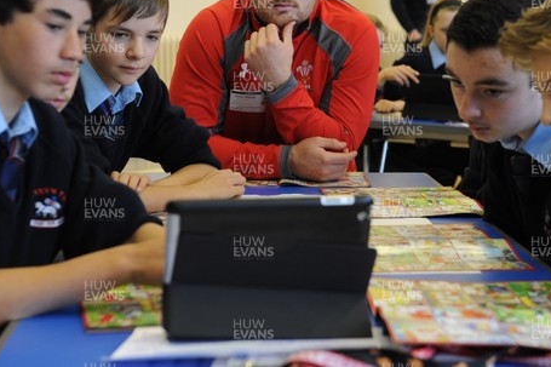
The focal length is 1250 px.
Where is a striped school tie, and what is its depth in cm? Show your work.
Position in the image: (9, 162)
Opposite edges: (6, 131), (12, 200)
Span in pixels = √((12 - 6)² + (200 - 131)²) = 69 px
True span ≈ 9.9 cm
Distance = focal length · true span / span in pixels = 1250 · 9.9 / 69 = 179.3 cm
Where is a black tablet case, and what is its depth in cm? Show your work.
Position in the image: (276, 281)
Opposite edges: (170, 276), (373, 262)
Span in pixels = √((373 - 170)² + (276 - 262)²) = 203 px
True span ≈ 26.0 cm
Distance = focal length · true span / span in pixels = 1250 · 26.0 / 203 = 160.1 cm
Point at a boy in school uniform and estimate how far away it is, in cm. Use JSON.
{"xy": [521, 143], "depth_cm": 203.5}
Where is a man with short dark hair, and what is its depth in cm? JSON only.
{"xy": [281, 67], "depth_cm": 267.7}
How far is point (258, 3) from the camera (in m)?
2.850
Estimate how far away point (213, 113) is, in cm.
283.1
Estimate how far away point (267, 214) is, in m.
1.571
